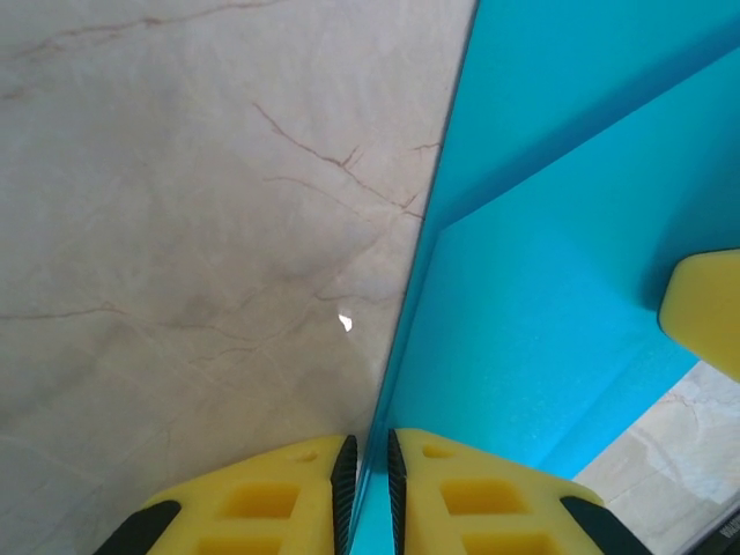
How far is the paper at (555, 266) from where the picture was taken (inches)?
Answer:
4 in
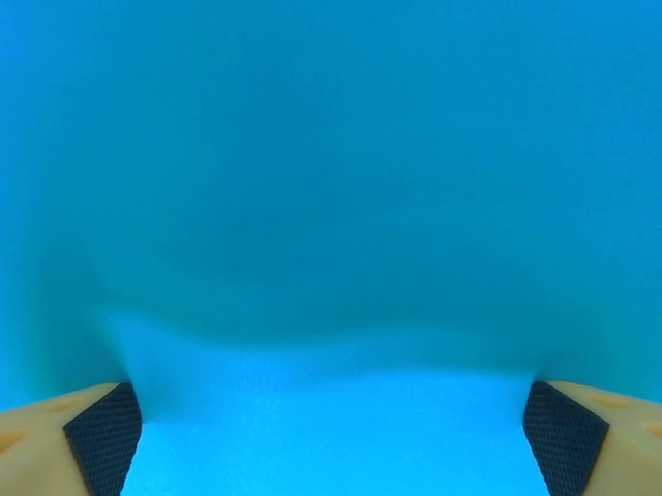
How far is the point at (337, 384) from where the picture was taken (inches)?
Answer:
3 in
